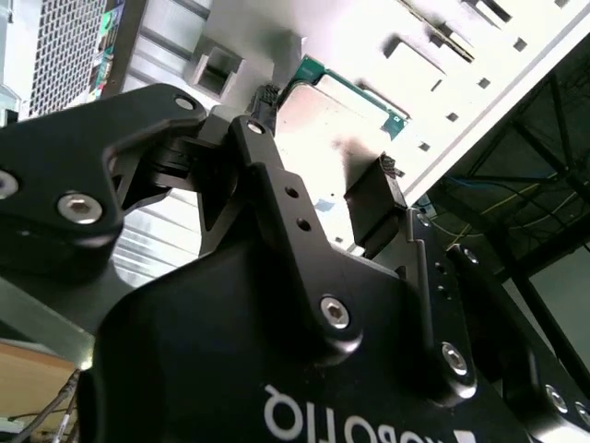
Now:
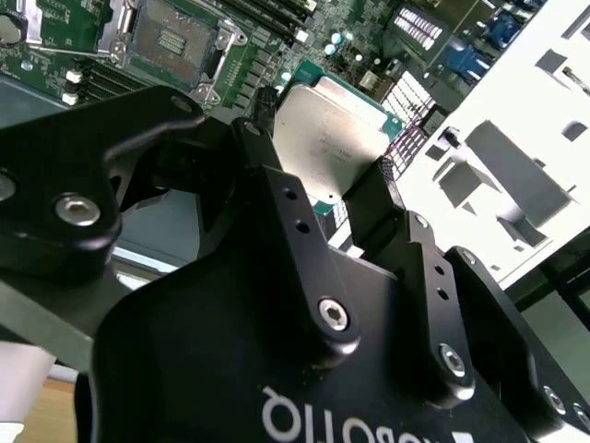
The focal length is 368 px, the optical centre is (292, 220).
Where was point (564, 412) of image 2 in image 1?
on the gripper
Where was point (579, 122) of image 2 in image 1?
[397, 37]
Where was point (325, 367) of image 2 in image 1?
on the gripper
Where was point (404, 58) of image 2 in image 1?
out of view
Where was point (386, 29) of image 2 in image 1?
out of view
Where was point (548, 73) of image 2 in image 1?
out of view
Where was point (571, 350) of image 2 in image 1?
hidden
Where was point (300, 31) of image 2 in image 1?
out of view
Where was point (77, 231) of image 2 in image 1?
on the gripper
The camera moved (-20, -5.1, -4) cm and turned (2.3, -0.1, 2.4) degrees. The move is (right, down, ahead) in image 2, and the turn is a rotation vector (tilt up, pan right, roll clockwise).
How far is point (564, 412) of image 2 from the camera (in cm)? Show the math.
Match in image 1: it moves with the camera, so can't triangulate
Depth ≈ 8.6 cm
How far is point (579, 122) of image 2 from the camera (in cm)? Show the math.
Match in image 1: (397, 37)
Lens distortion: small
With the camera's turn undone = (397, 37) rotated by (-2.3, 0.1, -2.4) degrees = (388, 51)
Shift in x = 388 - 579 = -191 px
Pixels from centre = 388 - 292 = 96 px
Depth = (focal length * move right - pixels from centre * move ahead) / shift = (368 * (-20) - 96 * (-4)) / (-191) = (-7360 - (-384)) / (-191) = -6976 / (-191) = 36.5 cm
